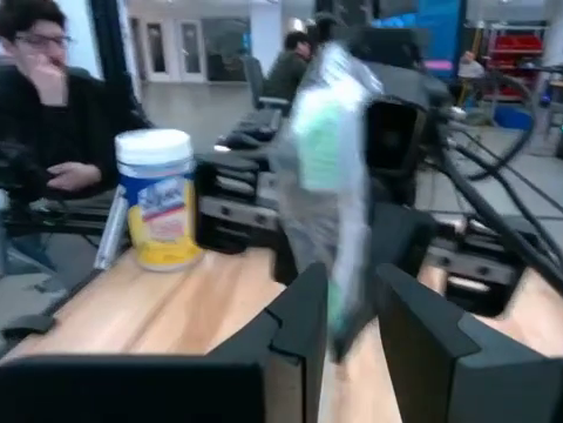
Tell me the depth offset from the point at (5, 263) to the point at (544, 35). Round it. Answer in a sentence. Subtracting the depth of the point at (5, 263) from that of the point at (544, 35) gives 3.3 m.
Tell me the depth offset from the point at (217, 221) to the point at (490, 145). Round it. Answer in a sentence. Subtracting the depth of the point at (217, 221) from that of the point at (490, 145) gives 4.4 m.
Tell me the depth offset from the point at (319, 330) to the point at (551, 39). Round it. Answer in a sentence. Subtracting the depth of the point at (319, 330) from that of the point at (551, 39) gives 4.6 m.
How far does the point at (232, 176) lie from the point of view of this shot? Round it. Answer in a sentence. From the look of it, the point at (232, 176) is 0.2 m from the camera.
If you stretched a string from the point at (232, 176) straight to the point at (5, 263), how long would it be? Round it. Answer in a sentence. The point at (232, 176) and the point at (5, 263) sit about 1.5 m from each other.
